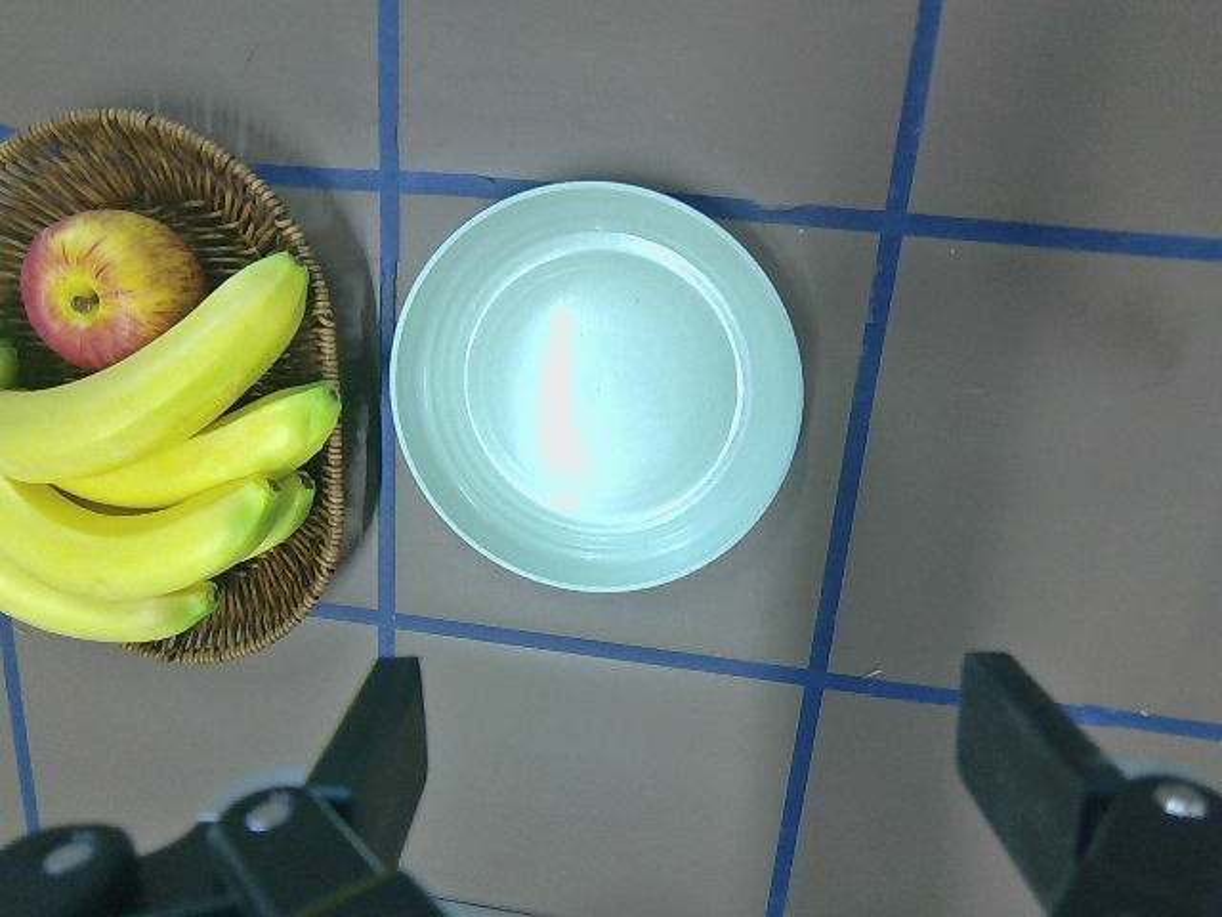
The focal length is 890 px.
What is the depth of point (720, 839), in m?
0.512
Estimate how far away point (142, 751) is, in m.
0.547
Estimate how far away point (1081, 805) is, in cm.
10.7
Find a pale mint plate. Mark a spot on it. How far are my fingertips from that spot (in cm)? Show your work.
Where the fingertips would meet: at (689, 673), depth: about 15.9 cm
Pale mint plate: at (596, 367), depth: about 43.4 cm
Forward = object depth - fingertip depth = 43.4 - 15.9 = 27.5 cm
Right of the fingertips: about -2.5 cm
Down from the fingertips: about -8.2 cm
Total distance = sqrt(forward^2 + right^2 + down^2) = sqrt(27.5^2 + (-2.5)^2 + (-8.2)^2) = 28.8 cm
